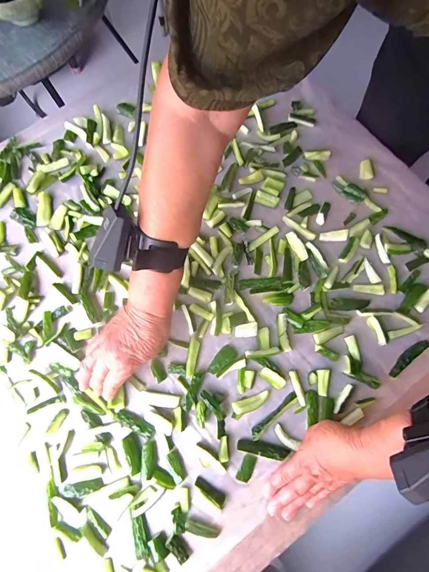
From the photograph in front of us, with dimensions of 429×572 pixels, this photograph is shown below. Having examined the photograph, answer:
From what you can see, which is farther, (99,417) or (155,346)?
(99,417)

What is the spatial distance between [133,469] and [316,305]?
0.330 m

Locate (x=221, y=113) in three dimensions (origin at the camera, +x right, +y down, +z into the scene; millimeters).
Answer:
(6, -151, 284)

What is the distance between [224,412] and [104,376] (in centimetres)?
16.8

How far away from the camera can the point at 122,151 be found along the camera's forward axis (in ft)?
1.755

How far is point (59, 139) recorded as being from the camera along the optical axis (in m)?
0.572

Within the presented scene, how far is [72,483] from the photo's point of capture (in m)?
0.418

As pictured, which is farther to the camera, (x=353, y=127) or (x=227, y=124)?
(x=353, y=127)

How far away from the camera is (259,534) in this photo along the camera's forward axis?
0.403 meters

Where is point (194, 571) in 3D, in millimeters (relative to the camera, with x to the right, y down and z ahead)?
(-25, 350, 396)

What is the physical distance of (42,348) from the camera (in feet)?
1.517

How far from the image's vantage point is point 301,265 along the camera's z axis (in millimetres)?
488

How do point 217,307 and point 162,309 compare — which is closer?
point 162,309

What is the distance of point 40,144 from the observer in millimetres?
559

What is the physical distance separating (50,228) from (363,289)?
0.490 m

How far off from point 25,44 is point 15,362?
527mm

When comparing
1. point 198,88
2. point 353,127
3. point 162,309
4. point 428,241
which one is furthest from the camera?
point 353,127

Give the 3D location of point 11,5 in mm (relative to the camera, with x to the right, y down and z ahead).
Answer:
(-309, -426, 491)

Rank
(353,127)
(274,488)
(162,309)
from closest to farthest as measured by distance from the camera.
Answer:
(162,309)
(274,488)
(353,127)

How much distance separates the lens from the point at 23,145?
1.832ft

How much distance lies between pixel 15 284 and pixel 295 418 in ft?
1.471

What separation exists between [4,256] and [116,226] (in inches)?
11.15

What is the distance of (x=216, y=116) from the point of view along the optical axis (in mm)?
286
